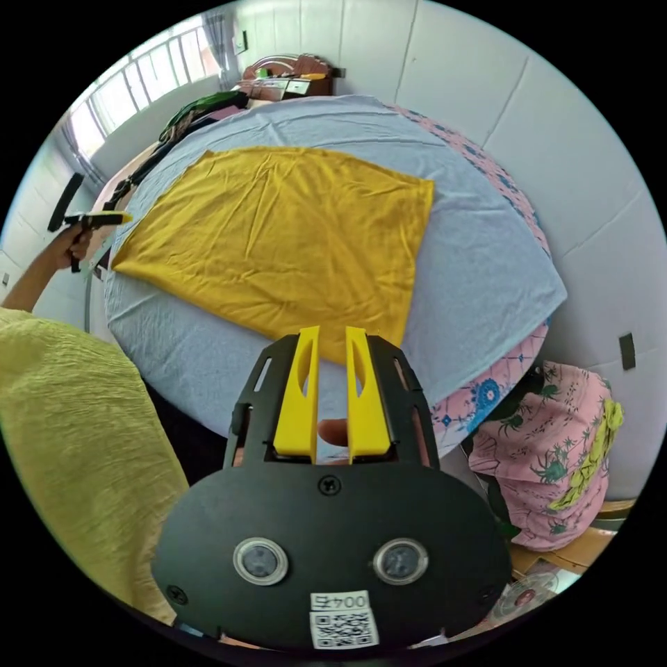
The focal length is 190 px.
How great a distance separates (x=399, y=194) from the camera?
294 millimetres

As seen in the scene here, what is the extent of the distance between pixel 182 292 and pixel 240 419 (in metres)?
0.29

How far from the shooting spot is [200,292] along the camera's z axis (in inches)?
9.70

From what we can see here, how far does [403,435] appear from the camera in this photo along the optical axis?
0.203 feet

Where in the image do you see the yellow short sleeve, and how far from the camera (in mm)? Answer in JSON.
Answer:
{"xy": [278, 228], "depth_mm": 275}

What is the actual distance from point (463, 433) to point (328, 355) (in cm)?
24.2

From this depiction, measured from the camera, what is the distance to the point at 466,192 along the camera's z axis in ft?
1.09

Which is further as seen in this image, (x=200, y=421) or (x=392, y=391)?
(x=200, y=421)

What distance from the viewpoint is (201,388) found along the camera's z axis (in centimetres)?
22.3

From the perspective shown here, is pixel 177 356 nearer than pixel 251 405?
No

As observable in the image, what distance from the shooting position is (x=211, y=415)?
0.711 ft

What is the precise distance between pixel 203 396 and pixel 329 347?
18.5 cm

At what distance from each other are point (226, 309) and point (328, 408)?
0.619 ft

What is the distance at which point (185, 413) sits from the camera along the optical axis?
217mm

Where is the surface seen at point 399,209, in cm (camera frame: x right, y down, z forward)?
(11.4, -22.5, 28.7)

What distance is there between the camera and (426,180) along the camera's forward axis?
31.8 cm

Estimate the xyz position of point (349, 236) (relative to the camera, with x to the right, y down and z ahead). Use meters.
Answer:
(0.022, -0.156, 0.274)
